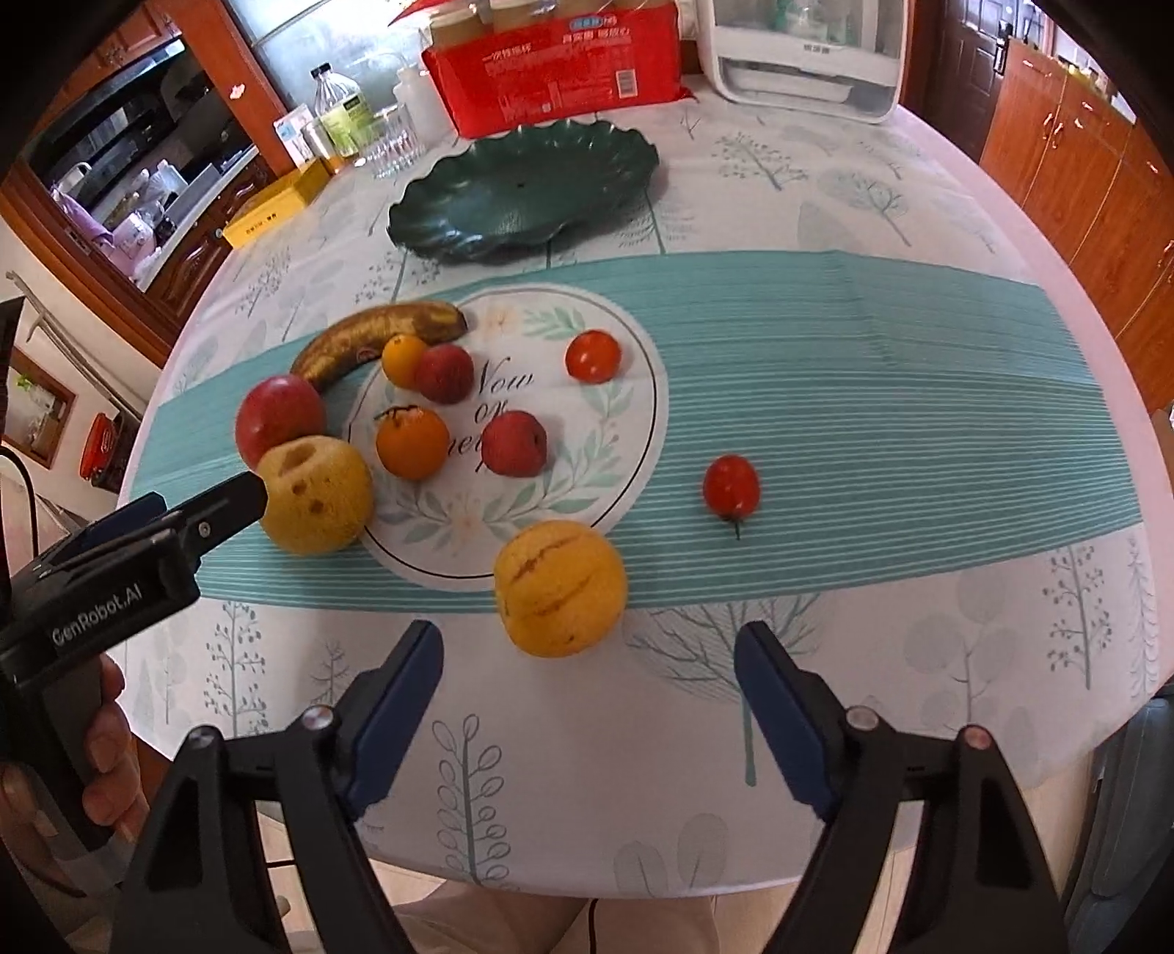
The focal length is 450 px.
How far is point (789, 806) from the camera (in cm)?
15.0
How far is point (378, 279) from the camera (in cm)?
32.0
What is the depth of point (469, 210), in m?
0.323
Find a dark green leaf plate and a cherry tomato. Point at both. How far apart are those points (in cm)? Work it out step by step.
Dark green leaf plate: at (527, 183), depth ≈ 32.2 cm
Cherry tomato: at (593, 356), depth ≈ 22.1 cm
Offset in the image plane ≈ 21.7 cm
Depth offset = 32.2 - 22.1 = 10.1 cm
Distance = √(offset in the image plane² + depth offset²) = √(21.7² + 10.1²) = 23.9 cm
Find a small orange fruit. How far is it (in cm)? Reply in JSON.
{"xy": [413, 439], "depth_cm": 21.4}
